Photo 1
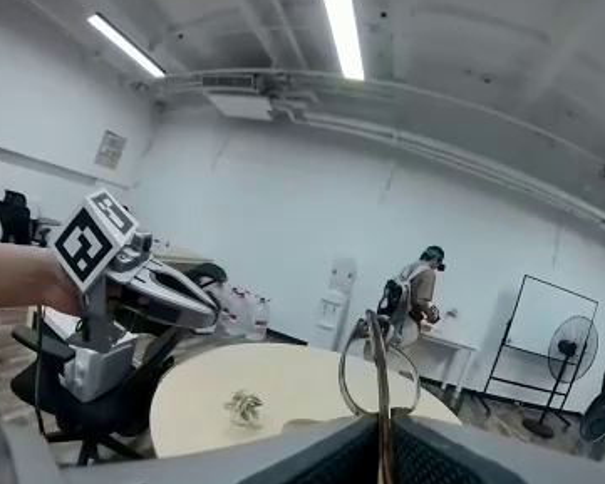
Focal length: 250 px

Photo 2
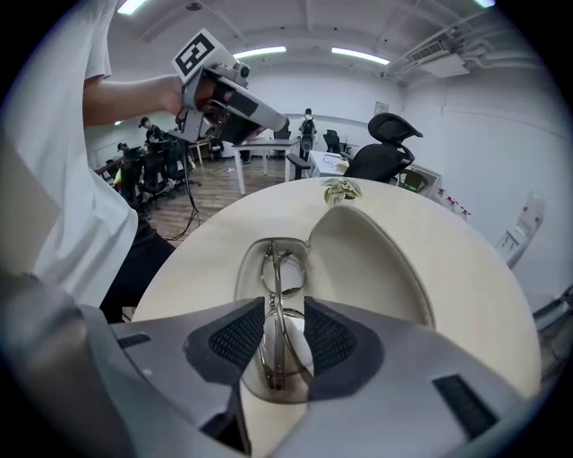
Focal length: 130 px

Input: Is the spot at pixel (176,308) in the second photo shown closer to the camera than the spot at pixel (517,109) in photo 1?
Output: Yes
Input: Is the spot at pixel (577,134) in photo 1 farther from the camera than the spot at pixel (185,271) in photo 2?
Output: Yes
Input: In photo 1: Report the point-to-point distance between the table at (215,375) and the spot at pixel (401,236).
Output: 2.66 m
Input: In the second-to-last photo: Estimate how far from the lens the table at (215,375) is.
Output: 0.77 m
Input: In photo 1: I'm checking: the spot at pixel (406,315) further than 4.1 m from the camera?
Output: No
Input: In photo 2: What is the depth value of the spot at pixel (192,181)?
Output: 2.60 m
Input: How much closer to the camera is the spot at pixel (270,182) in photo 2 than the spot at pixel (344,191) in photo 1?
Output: 0.71 m
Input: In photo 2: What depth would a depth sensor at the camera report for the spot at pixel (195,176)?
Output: 2.81 m
